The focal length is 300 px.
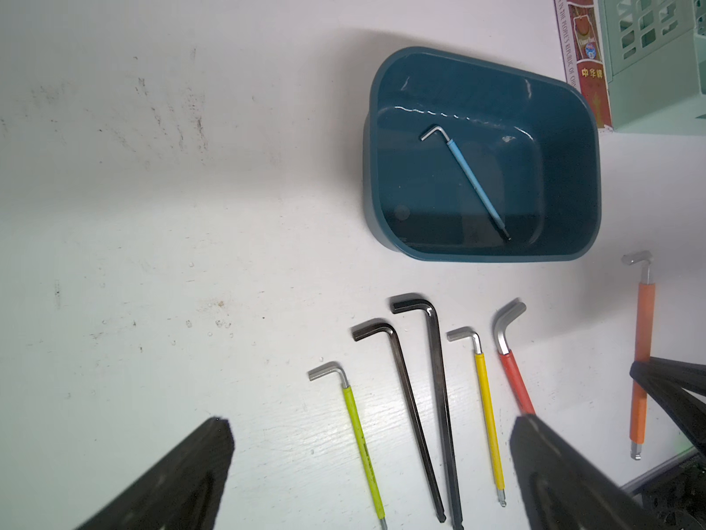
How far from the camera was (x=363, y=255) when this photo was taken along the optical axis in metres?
0.29

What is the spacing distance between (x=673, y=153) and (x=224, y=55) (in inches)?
23.89

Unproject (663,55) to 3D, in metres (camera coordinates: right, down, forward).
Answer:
(0.367, -0.231, 0.320)

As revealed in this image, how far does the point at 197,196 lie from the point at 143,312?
95mm

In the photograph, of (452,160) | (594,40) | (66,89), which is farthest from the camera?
(594,40)

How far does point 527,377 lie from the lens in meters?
0.33

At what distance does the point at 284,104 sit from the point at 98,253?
0.612 feet

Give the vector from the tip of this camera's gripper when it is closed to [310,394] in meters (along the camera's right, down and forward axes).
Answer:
(-0.045, 0.060, 0.178)

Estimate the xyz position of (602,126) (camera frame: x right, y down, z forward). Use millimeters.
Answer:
(324, -168, 358)

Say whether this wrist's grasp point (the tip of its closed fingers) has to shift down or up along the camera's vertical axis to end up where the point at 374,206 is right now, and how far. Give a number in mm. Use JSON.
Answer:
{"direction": "up", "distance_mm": 91}

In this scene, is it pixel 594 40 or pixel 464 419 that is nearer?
pixel 464 419

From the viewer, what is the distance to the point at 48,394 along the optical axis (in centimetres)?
23.1

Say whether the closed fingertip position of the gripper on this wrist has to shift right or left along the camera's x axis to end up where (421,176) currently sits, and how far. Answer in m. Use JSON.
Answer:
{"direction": "right", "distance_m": 0.065}

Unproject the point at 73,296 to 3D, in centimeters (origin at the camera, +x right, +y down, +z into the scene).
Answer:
(-20.5, 2.2, 23.5)

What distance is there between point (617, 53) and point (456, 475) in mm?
529

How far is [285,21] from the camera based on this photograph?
0.28m

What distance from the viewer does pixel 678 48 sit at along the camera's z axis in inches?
12.12

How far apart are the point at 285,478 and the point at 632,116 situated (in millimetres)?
558

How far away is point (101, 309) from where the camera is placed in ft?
0.78

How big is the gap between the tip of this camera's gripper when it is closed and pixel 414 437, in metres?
0.24

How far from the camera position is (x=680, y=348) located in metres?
0.40

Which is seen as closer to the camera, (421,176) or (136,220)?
(136,220)

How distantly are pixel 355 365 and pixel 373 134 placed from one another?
7.58 inches

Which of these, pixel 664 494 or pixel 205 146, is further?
pixel 664 494

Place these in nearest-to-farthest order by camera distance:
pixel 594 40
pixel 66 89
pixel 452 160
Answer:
pixel 66 89 < pixel 452 160 < pixel 594 40

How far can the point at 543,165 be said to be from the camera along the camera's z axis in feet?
1.10

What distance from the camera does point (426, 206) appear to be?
0.30 m
